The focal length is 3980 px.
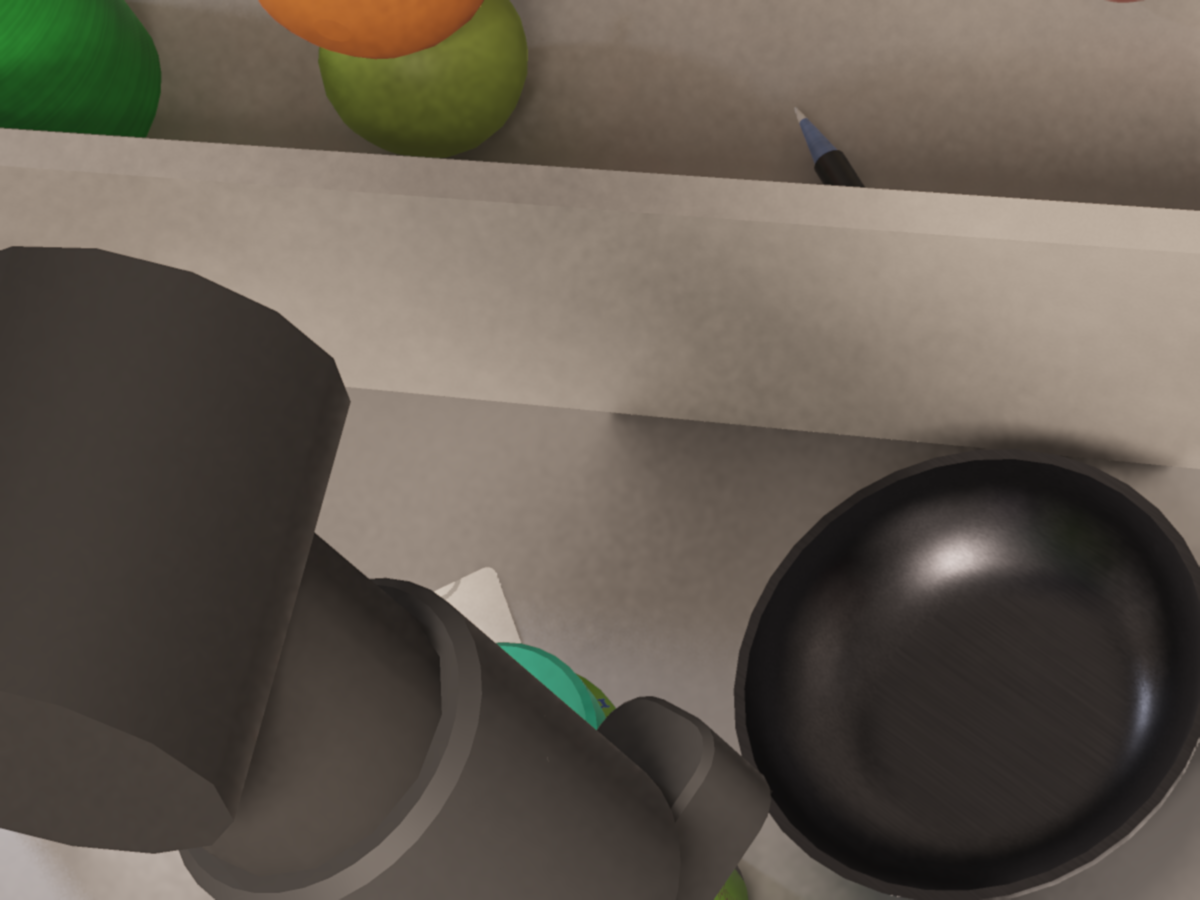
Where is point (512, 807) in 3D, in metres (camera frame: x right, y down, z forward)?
(-0.016, 0.066, 0.730)

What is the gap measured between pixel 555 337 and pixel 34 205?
0.508 ft

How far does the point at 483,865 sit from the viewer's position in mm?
729

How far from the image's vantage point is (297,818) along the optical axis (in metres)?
0.710

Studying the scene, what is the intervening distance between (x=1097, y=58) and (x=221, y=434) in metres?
0.542

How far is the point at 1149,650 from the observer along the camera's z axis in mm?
1056

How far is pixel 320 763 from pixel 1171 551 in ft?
1.298

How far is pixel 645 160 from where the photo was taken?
1194 mm

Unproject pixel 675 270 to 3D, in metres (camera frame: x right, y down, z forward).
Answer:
(0.020, -0.048, 1.064)

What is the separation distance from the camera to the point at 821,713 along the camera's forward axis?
3.533 feet

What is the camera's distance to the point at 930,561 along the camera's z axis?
1087 mm

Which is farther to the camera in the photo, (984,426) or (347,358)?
(347,358)

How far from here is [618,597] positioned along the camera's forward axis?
1128mm

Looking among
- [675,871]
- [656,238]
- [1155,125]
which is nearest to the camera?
[675,871]

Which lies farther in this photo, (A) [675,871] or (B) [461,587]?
(B) [461,587]

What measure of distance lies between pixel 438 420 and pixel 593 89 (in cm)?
11.7

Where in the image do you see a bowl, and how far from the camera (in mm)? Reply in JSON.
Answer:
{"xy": [974, 676], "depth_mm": 1074}

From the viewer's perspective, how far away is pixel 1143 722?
1048mm
